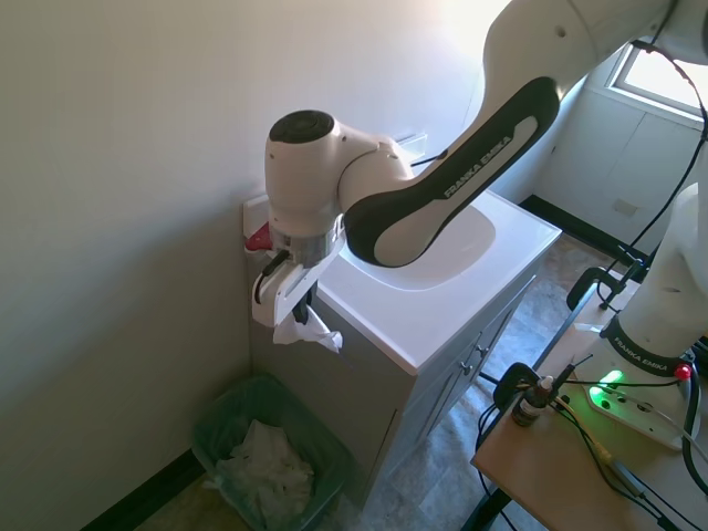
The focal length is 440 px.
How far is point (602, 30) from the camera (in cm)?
41.0
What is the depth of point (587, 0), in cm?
40.0
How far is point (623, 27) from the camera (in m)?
0.41
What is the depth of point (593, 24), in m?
0.41
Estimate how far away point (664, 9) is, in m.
0.43
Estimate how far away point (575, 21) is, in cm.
41.4
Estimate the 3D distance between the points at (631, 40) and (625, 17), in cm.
5.2
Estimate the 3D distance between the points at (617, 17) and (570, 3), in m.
0.04
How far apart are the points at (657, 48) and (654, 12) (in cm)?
7.7
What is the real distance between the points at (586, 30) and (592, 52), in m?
0.03
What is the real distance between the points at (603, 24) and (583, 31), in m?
0.02
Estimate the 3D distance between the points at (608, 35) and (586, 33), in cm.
2.3
